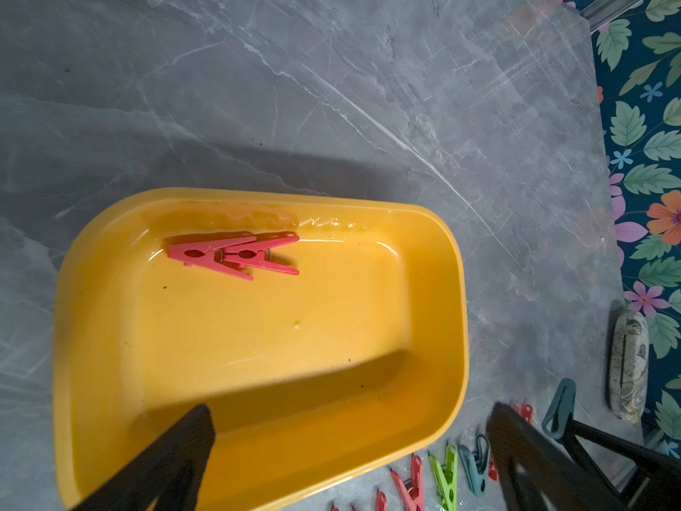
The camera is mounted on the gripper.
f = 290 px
**If this photo were turned upside down, would the red clothespin at <243, 252> show up to the left or right of the end clothespin at <444, 472>?**
right

**Hooking the end clothespin at <444, 472> and towing it leftward across the picture would take it which way, toward the centre or away from the centre?**
toward the centre

**If the image is covered over from the top downward, is the red clothespin at <243, 252> hidden before the end clothespin at <444, 472>?**
yes

